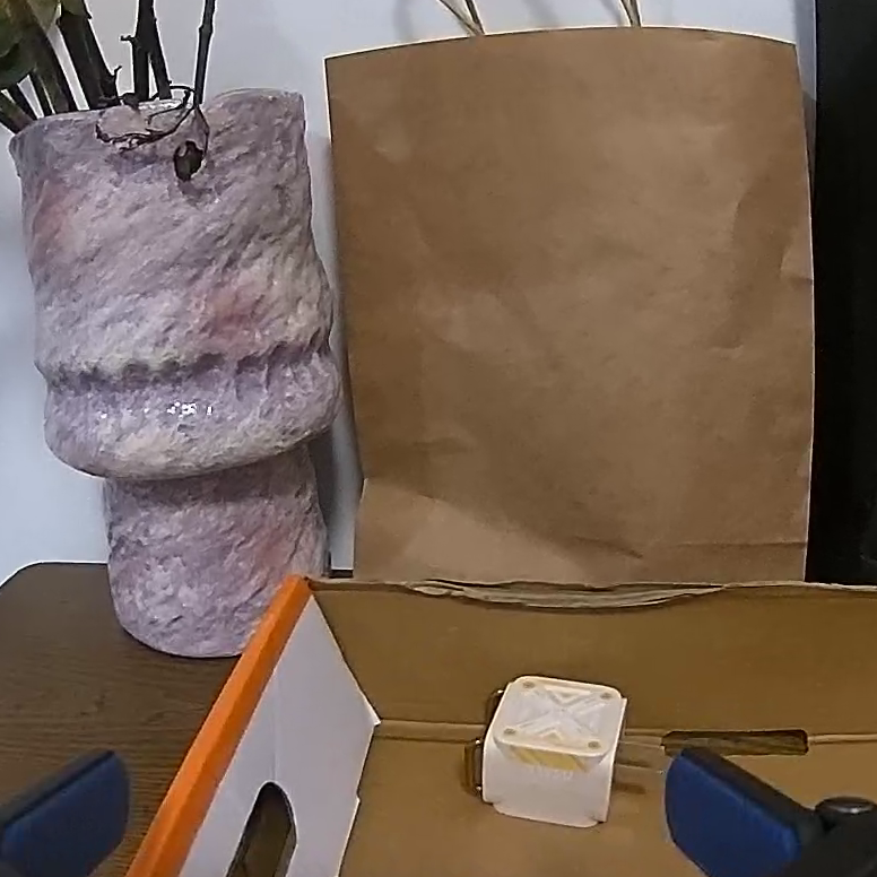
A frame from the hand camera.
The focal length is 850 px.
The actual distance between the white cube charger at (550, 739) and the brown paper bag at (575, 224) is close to 198 millimetres.
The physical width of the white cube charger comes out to 42 millimetres.
